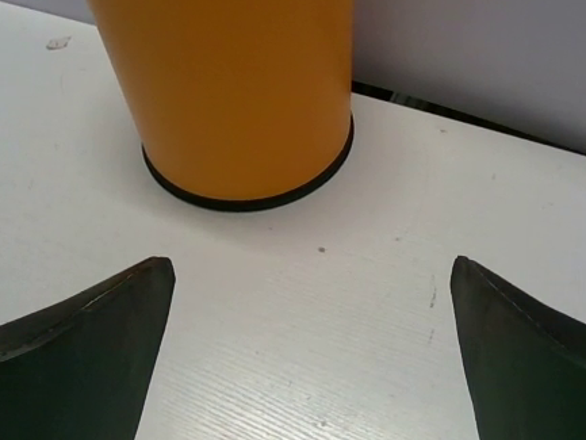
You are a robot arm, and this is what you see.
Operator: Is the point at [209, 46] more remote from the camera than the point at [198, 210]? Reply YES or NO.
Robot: NO
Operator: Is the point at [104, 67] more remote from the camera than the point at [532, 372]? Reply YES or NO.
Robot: YES
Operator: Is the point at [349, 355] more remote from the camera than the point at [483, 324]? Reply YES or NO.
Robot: YES
